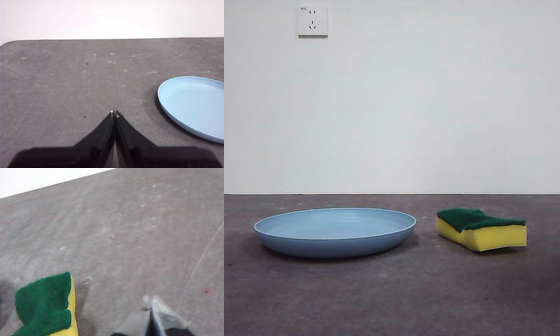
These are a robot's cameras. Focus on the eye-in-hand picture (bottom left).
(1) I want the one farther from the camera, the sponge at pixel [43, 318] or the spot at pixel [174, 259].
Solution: spot at pixel [174, 259]
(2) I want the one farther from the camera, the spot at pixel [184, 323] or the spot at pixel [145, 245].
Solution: spot at pixel [145, 245]
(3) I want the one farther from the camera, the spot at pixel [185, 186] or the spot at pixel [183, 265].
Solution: spot at pixel [185, 186]
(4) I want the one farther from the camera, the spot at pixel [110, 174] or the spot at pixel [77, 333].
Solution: spot at pixel [110, 174]
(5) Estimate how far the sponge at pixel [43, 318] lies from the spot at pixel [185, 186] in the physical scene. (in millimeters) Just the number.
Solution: 365
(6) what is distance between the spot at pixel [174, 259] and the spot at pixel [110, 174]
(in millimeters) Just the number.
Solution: 460
